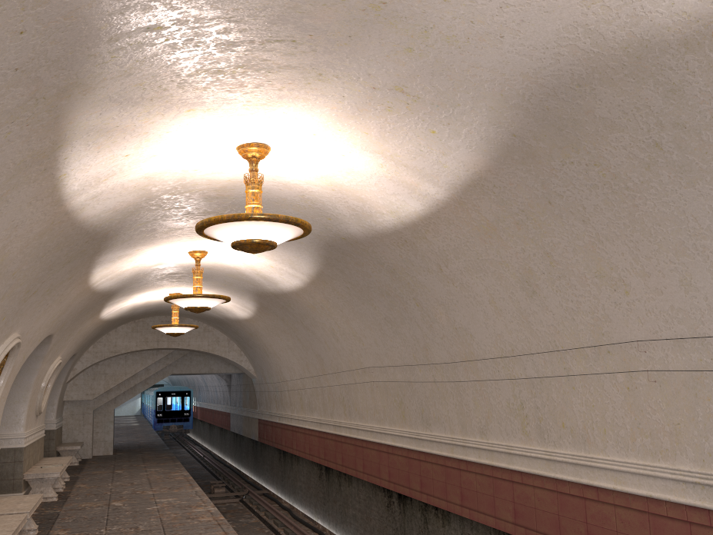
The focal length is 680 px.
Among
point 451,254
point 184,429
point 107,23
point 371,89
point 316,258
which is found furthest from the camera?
point 184,429

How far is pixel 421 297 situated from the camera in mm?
8120

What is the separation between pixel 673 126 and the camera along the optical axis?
13.0ft

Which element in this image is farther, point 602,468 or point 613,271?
point 602,468

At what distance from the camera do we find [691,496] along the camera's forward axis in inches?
194

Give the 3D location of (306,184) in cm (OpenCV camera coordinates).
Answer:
(-51, -85, 701)

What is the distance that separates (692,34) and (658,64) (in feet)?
0.89

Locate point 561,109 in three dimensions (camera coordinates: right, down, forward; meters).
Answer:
(1.30, -1.00, 4.36)

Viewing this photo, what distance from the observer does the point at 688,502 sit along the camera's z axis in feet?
16.2

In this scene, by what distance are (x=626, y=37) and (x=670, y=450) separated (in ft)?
10.3

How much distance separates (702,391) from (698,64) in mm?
2382

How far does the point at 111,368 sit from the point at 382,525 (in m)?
11.5

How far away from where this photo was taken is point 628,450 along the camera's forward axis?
5.55 metres

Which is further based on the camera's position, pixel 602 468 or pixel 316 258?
pixel 316 258

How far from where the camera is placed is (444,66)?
173 inches

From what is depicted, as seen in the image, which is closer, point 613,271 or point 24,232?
point 613,271

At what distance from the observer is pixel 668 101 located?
384cm

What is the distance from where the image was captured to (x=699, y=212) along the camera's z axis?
424 centimetres

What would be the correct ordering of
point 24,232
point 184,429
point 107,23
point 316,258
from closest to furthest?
point 107,23
point 24,232
point 316,258
point 184,429

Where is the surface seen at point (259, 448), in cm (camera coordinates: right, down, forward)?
(-299, 558, 2091)

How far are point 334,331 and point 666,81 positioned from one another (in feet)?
27.8

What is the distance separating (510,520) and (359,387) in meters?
4.74

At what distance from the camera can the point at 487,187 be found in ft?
18.3
